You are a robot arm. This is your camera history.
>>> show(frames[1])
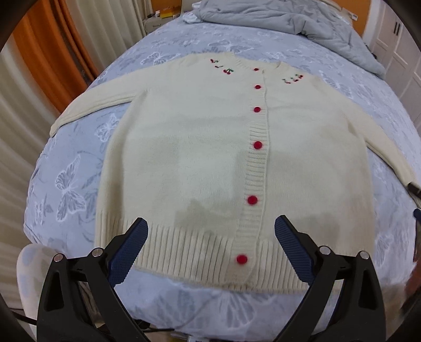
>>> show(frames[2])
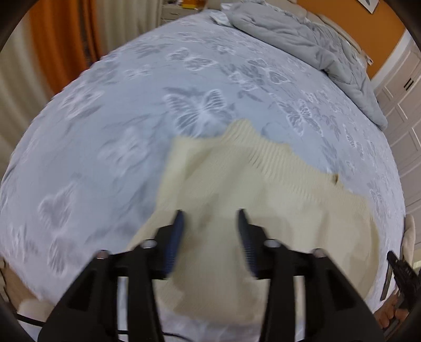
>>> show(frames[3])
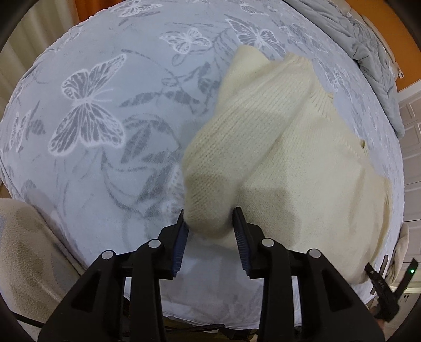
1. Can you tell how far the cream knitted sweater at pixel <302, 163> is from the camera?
approx. 15.8 centimeters
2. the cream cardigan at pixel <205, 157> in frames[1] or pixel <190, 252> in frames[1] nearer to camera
pixel <190, 252> in frames[1]
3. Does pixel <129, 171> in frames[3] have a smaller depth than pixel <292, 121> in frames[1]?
yes
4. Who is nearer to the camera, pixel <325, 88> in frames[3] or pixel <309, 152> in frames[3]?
pixel <309, 152> in frames[3]
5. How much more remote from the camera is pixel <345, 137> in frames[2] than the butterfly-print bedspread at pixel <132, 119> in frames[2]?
approx. 14.9 centimeters
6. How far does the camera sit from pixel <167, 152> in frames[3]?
approx. 14.0 centimeters
